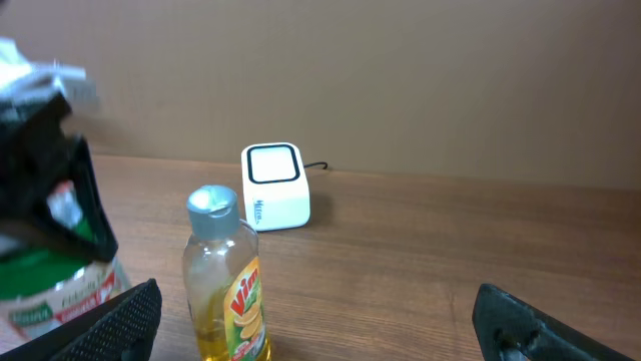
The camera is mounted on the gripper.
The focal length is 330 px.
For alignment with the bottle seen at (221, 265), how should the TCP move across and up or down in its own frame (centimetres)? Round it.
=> left 6 cm, then down 6 cm
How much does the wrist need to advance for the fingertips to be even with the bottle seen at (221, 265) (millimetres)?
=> 94 mm
